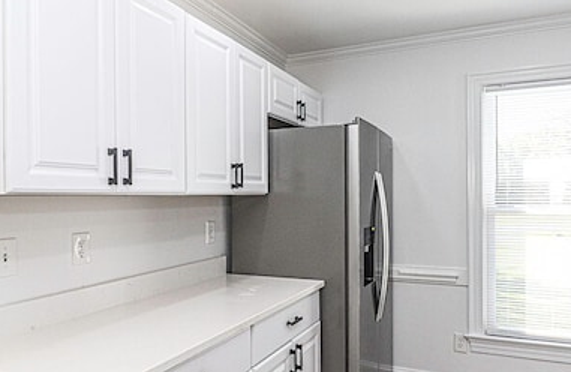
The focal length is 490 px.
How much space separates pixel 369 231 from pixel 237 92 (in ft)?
3.53

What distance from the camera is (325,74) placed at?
382cm

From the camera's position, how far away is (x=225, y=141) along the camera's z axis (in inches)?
93.3

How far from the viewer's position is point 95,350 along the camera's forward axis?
56.7 inches

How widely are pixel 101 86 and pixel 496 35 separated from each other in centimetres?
274

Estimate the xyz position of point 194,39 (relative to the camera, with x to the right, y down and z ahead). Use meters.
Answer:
(-0.40, -0.63, 2.15)

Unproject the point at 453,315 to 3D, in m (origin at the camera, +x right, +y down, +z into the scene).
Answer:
(1.17, 0.91, 3.38)

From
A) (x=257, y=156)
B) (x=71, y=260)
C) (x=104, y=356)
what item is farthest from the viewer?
(x=257, y=156)

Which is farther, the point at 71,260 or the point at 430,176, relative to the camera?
the point at 430,176

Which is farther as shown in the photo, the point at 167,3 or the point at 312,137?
the point at 312,137

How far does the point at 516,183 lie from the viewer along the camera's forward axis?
10.7 ft

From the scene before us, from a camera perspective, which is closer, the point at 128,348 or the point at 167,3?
the point at 128,348

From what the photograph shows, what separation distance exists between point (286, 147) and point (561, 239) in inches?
73.9

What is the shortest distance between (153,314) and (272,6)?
1916mm

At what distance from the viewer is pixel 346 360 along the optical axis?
2.61 meters

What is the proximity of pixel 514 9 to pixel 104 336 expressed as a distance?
2942 millimetres

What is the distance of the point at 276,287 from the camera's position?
2.52 metres

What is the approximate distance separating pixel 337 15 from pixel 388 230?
1392mm

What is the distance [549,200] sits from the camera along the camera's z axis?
3.18 metres

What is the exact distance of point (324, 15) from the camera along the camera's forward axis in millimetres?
3092

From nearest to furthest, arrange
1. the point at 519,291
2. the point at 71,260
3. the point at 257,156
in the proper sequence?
the point at 71,260, the point at 257,156, the point at 519,291

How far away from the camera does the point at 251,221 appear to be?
2.87 metres

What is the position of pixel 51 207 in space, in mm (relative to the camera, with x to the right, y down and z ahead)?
(-879, 83, 1812)
